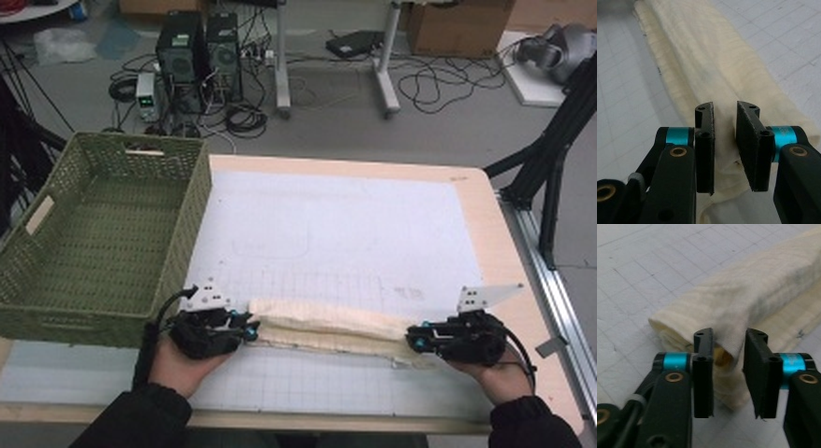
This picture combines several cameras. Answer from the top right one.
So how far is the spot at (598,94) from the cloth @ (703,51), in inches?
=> Straight line: 4.8 in.
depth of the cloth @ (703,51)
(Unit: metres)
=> That's 0.173 m.
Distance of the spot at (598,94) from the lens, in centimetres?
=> Its depth is about 20.9 cm.
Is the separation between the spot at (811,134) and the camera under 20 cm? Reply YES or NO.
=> YES
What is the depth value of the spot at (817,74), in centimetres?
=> I'd estimate 15.0 cm.
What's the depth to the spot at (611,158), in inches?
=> Depth: 6.3 in.
